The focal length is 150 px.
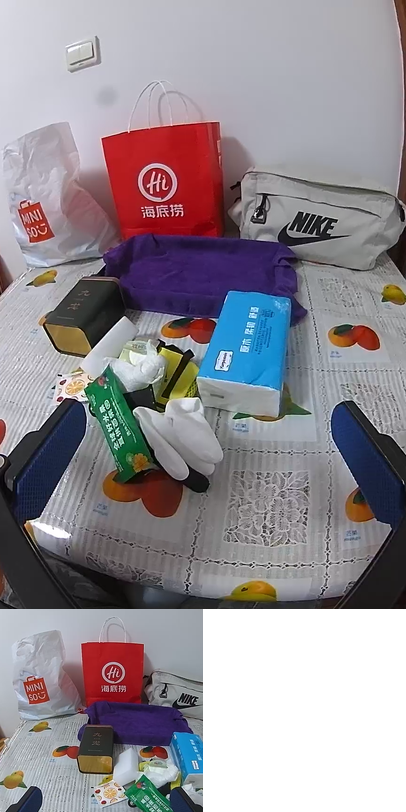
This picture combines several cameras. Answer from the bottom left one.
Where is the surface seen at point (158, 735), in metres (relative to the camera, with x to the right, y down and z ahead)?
(0.163, 0.067, 0.417)

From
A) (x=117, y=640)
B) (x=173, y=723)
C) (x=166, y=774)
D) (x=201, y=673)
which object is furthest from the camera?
(x=201, y=673)

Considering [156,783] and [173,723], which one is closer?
[156,783]

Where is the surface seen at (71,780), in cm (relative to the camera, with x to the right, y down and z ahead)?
(-7.1, 16.1, 32.2)

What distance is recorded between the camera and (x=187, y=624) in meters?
0.588

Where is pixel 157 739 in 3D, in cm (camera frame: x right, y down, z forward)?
(16.3, 7.9, 41.8)

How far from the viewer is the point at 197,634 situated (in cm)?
60.7

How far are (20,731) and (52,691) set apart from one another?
189mm

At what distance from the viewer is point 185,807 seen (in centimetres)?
6.9

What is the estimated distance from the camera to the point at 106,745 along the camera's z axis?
1.111 feet

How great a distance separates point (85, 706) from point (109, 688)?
0.433ft

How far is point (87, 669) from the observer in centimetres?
56.9

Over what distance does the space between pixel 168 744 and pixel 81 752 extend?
266mm

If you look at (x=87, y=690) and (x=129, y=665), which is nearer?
(x=129, y=665)

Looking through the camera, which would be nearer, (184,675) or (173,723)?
(173,723)

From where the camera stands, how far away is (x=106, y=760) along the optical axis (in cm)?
31.8

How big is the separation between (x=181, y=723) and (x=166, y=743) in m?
0.123

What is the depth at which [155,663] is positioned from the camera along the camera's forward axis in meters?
0.679

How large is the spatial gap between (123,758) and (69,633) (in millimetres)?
567

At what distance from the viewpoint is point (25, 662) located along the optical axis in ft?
1.461

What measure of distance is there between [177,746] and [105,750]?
0.629 feet

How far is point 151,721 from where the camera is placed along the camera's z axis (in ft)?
1.782

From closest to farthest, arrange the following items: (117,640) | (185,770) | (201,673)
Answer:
(185,770), (117,640), (201,673)
